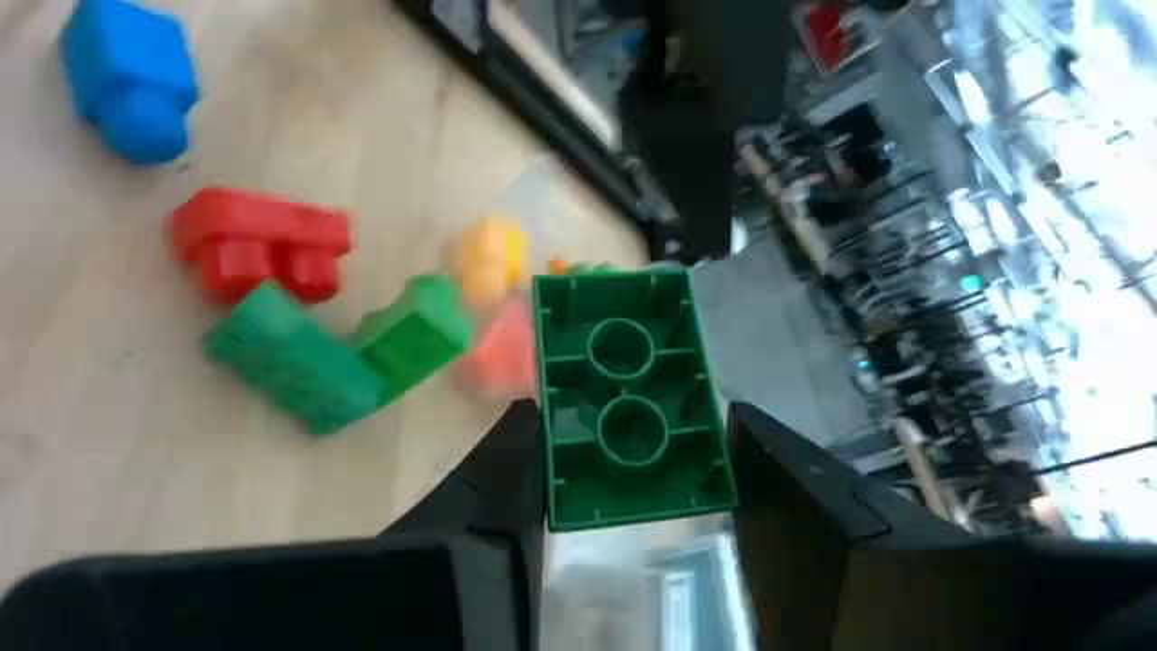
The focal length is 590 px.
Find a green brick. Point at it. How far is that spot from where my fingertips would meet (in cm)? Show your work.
Where the fingertips would meet: pixel (639, 428), depth ≈ 10.9 cm
Green brick: pixel (622, 425), depth ≈ 10.2 cm
Forward = object depth - fingertip depth = 10.2 - 10.9 = -0.7 cm
Right of the fingertips ≈ -0.4 cm
Down from the fingertips ≈ -0.2 cm
Total distance = √(forward² + right² + down²) = √((-0.7)² + (-0.4)² + (-0.2)²) = 0.8 cm
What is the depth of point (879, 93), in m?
4.938
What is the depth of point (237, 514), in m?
0.211
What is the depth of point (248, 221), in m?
0.227
